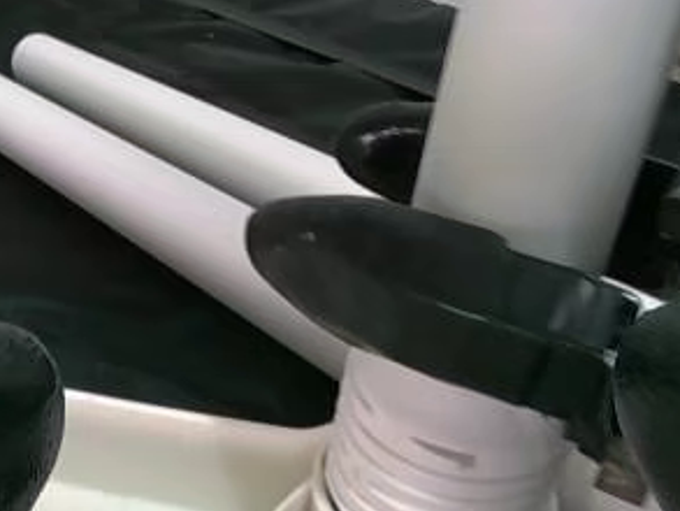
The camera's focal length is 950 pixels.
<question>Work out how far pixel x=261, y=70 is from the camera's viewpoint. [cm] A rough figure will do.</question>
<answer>51 cm.</answer>
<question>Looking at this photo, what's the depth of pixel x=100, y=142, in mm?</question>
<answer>346 mm.</answer>
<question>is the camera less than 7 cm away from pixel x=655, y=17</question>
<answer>No.</answer>
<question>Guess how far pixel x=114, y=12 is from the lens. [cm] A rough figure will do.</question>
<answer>55 cm.</answer>
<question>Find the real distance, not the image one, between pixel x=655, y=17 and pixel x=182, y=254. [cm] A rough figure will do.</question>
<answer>19 cm.</answer>
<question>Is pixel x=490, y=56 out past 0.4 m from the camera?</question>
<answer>No.</answer>
